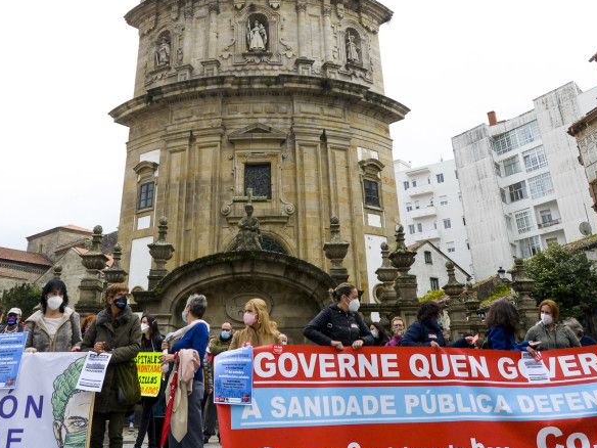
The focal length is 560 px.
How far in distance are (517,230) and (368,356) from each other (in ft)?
147

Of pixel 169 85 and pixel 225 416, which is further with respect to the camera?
pixel 169 85

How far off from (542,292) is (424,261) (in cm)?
1970

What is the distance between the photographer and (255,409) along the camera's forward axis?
5094 millimetres

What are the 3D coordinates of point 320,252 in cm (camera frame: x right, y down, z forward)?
(74, 98, 2062)

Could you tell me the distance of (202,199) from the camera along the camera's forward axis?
2105cm

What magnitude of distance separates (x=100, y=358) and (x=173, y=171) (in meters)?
17.2

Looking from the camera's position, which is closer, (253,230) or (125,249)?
(253,230)

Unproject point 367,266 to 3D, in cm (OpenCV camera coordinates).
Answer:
(248, 151, 2109)

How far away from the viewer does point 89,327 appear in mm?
5416

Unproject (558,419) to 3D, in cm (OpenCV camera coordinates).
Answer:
(260, 195, 605)

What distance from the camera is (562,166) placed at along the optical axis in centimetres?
4406

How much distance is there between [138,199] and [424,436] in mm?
18785

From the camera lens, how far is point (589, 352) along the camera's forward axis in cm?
634

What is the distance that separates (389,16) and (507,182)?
83.3 feet

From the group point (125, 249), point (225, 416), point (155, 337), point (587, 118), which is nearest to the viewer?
point (225, 416)

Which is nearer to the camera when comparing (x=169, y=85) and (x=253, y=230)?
(x=253, y=230)

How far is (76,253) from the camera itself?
4610 centimetres

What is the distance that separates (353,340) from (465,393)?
1206 millimetres

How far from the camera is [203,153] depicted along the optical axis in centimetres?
2173

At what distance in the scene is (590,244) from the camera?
30.0 meters

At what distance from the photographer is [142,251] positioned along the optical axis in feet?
69.7

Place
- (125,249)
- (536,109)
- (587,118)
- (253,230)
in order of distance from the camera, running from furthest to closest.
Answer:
(536,109) → (587,118) → (125,249) → (253,230)
